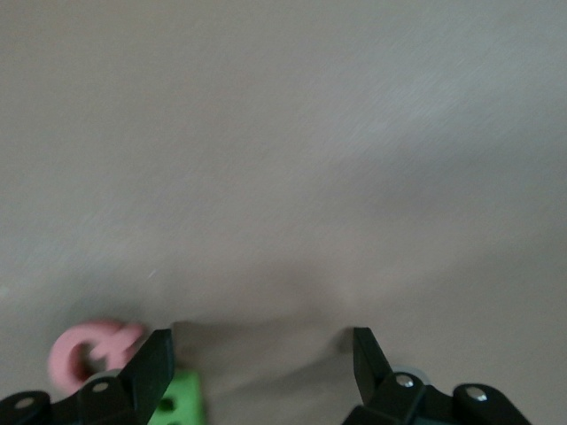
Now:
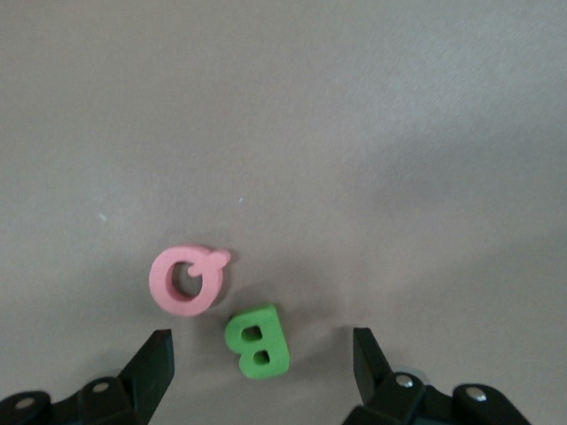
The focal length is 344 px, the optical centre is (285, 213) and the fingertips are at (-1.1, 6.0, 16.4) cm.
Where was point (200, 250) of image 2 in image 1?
[107, 328]
